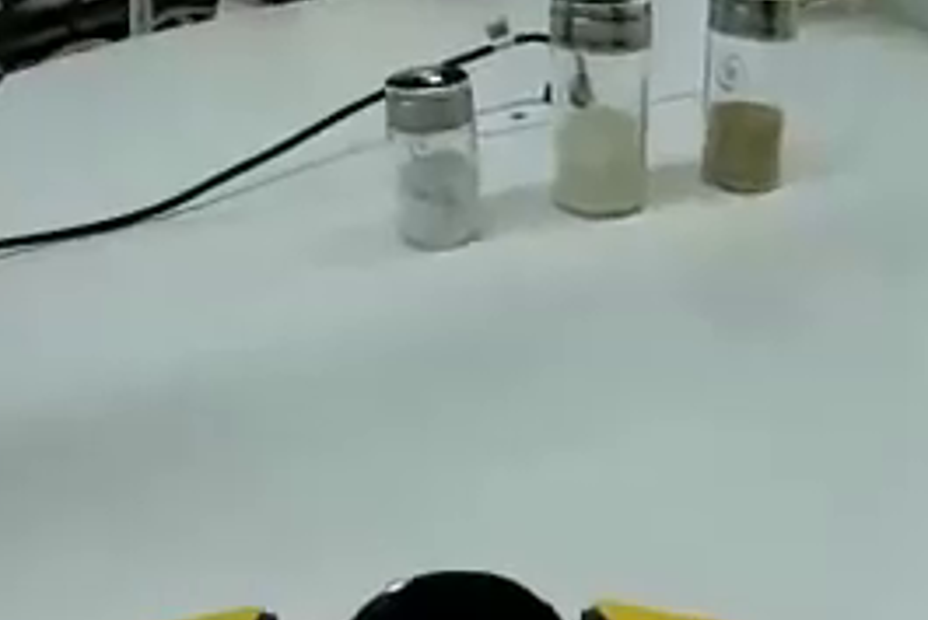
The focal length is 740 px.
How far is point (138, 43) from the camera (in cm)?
90.7
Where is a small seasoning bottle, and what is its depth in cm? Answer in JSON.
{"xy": [425, 103], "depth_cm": 35.1}
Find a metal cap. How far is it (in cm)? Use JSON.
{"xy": [597, 15], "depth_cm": 34.5}
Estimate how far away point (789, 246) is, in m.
0.369
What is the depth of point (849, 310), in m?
0.319
